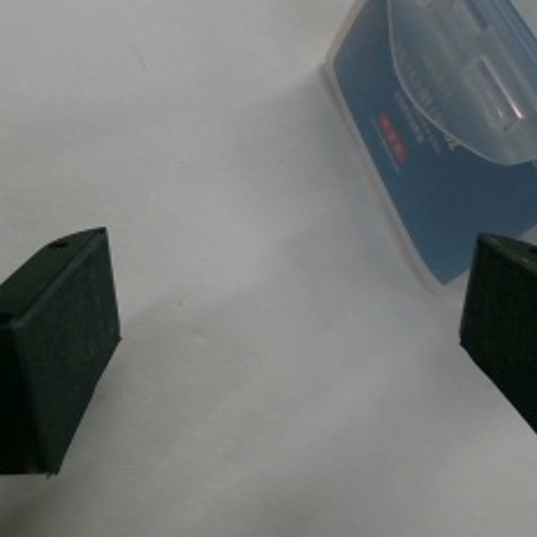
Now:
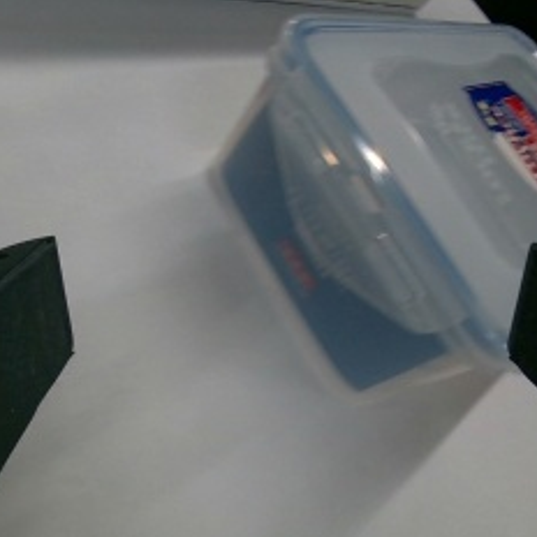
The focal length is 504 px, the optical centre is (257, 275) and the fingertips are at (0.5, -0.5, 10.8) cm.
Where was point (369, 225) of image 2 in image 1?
[468, 51]
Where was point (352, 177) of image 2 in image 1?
[456, 2]
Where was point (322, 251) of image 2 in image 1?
[421, 107]
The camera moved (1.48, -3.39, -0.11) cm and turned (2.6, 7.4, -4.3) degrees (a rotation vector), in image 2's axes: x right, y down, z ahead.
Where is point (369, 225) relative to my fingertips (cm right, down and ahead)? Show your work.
Same point in image 1: (468, 51)
Lens distortion: small
Without the rotation = (468, 51) rotated by (-2.6, -7.4, 4.3) degrees = (406, 100)
Disparity in y = 100 - 225 = -125 px
Pixels from centre = 100 - 275 = -175 px
Depth = (focal length * move down - pixels from centre * move ahead) / disparity = (504 * (-3.39) - (-175) * (-0.11)) / (-125) = (-1708.56 - 19.25) / (-125) = -1727.81 / (-125) = 13.8 cm
Right of the camera = (x - centre x) * depth / focal length = (369 - 257) * 13.8 / 504 = 3.1 cm
Down from the camera = (y - centre y) * depth / focal length = (225 - 275) * 13.8 / 504 = -1.4 cm
Offset = (right, down, depth) - fingertips = (3.1, -1.4, 13.8) - (0.5, -0.5, 10.8) = (2.6, -0.9, 3.0) cm
If I closed now, would that point be between the fingertips? no
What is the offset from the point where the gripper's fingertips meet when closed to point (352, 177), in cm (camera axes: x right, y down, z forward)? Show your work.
Same point in image 1: (456, 2)
Lens distortion: small
Without the rotation = (456, 2) rotated by (-2.6, -7.4, 4.3) degrees = (398, 54)
Disparity in y = 54 - 177 = -123 px
Pixels from centre = 54 - 275 = -221 px
Depth = (focal length * move down - pixels from centre * move ahead) / disparity = (504 * (-3.39) - (-221) * (-0.11)) / (-123) = (-1708.56 - 24.31) / (-123) = -1732.87 / (-123) = 14.1 cm
Right of the camera = (x - centre x) * depth / focal length = (352 - 257) * 14.1 / 504 = 2.7 cm
Down from the camera = (y - centre y) * depth / focal length = (177 - 275) * 14.1 / 504 = -2.7 cm
Offset = (right, down, depth) - fingertips = (2.7, -2.7, 14.1) - (0.5, -0.5, 10.8) = (2.2, -2.2, 3.3) cm
If I closed now, would that point be between the fingertips? no
